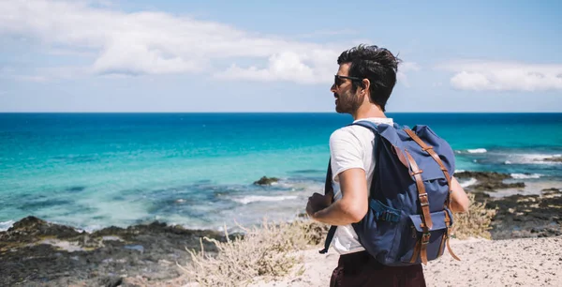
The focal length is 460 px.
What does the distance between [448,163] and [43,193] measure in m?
21.2

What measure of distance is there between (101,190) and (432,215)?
69.3ft

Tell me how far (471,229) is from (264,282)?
5.13 m

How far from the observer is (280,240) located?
22.7 ft

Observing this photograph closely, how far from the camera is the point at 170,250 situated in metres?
11.6

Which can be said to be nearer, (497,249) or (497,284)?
(497,284)

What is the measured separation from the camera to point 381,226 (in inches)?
78.2

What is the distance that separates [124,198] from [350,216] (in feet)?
61.5

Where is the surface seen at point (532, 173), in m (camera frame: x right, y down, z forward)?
(13.76, 1.67, 25.36)

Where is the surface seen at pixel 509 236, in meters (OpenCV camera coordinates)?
(5.62, 2.30, 11.42)

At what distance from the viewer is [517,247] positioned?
621cm

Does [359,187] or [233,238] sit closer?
[359,187]

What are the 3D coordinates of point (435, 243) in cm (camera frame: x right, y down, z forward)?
(68, 44, 205)

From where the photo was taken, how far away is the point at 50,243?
12.5 meters

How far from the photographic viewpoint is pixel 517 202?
17078 millimetres

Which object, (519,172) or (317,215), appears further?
(519,172)

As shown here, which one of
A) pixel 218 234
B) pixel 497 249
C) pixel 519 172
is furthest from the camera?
pixel 519 172

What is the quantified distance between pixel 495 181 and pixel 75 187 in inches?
799

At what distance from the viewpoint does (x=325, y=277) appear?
6.14 m

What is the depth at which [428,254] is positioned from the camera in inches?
80.9

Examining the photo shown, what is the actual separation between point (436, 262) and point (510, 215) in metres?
10.2

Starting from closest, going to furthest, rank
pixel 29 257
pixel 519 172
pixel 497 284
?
pixel 497 284
pixel 29 257
pixel 519 172

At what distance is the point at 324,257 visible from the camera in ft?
23.6
